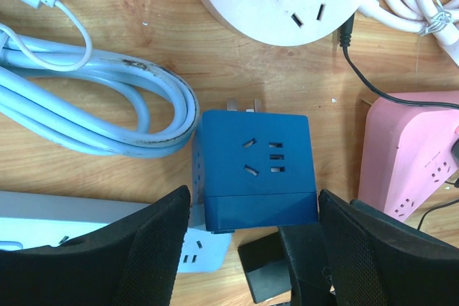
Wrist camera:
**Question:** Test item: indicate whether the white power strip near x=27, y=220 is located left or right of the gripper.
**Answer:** Left

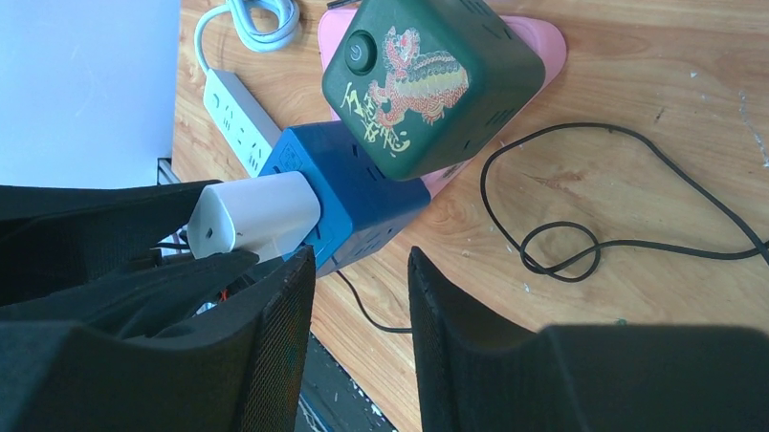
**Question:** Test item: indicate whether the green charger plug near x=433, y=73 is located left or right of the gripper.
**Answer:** Right

